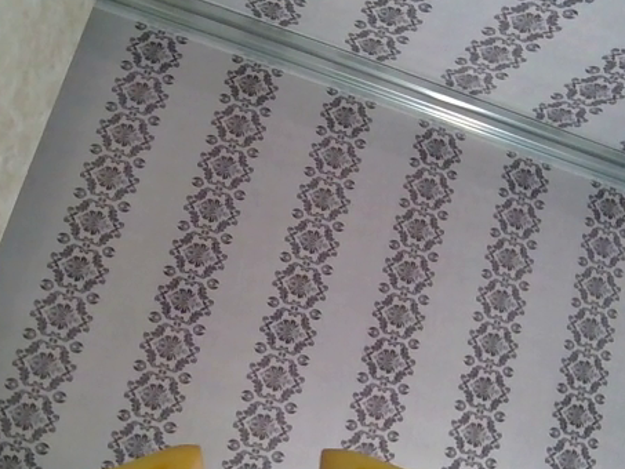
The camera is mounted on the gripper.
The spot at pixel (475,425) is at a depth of 707 millimetres.
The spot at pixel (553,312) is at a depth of 771 millimetres.
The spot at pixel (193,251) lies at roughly 665 millimetres from the camera.
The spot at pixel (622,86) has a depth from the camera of 693 millimetres.
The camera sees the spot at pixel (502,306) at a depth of 754 millimetres.
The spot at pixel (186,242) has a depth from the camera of 665 millimetres.
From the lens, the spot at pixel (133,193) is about 662 millimetres away.
